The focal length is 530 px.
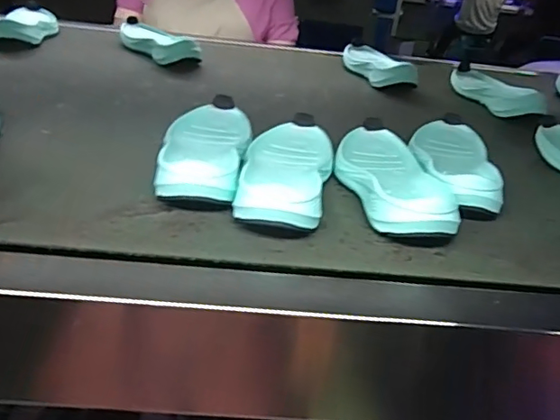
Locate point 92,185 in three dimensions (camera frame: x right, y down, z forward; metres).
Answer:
(-0.164, -0.022, 0.463)

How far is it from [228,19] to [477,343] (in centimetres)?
95.2

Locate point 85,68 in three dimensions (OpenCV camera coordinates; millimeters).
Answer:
(-278, -202, 756)

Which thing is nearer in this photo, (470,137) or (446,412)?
(470,137)

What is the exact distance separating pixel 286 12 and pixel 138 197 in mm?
1068

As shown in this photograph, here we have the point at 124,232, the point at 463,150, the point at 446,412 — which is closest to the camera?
the point at 124,232

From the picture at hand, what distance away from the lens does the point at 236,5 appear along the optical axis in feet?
4.300

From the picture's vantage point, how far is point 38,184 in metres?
0.453

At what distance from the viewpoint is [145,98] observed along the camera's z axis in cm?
67.2

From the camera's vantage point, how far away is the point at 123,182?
0.470 metres

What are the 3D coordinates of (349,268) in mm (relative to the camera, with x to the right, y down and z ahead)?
(51, 42, 386)

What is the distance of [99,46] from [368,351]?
637 millimetres

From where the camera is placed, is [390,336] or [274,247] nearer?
[274,247]

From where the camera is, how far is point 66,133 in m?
0.546

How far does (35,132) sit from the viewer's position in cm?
53.4

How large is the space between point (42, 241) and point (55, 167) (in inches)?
4.99

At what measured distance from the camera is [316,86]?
81.4cm

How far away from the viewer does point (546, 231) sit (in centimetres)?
46.4

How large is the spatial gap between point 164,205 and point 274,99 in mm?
341

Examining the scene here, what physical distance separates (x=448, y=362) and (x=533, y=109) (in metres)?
0.375

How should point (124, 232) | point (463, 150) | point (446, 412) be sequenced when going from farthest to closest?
1. point (446, 412)
2. point (463, 150)
3. point (124, 232)

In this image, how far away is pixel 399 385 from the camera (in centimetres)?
75.2
